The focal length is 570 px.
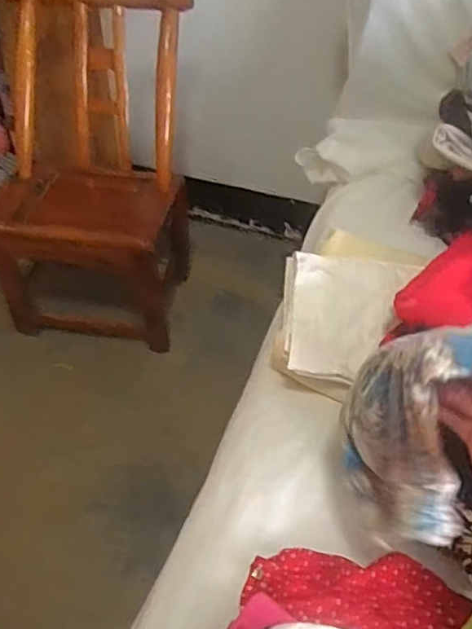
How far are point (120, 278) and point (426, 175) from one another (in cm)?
77.4

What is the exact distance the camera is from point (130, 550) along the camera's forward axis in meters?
1.382

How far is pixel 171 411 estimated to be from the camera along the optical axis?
59.96 inches

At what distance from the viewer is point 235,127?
67.29 inches

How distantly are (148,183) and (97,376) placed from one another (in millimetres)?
512

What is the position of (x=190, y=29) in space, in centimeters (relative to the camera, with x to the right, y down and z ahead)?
(-12.3, -76.4, 155.0)

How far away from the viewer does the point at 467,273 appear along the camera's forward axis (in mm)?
709

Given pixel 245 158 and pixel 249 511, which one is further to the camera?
pixel 245 158

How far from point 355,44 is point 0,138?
1.197 metres

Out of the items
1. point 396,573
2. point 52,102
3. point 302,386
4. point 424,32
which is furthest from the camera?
point 52,102

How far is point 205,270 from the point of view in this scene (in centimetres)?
183.8

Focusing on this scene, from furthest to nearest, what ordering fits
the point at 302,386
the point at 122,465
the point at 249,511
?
the point at 122,465 > the point at 302,386 > the point at 249,511

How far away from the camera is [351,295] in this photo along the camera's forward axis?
78.3cm

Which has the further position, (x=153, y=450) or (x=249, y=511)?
(x=153, y=450)

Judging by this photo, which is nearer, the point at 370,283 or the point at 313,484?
the point at 313,484

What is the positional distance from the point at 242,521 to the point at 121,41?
1.162m

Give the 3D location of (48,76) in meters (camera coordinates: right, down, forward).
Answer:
(-0.530, -0.673, 1.624)

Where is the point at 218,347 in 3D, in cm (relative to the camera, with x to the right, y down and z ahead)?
(-5.0, 9.1, 157.5)

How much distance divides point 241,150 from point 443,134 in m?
0.918

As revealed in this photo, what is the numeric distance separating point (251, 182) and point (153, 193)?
484 mm

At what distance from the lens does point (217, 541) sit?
619 millimetres

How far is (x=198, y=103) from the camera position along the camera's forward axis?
5.426ft

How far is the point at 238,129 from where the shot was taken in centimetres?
171.2
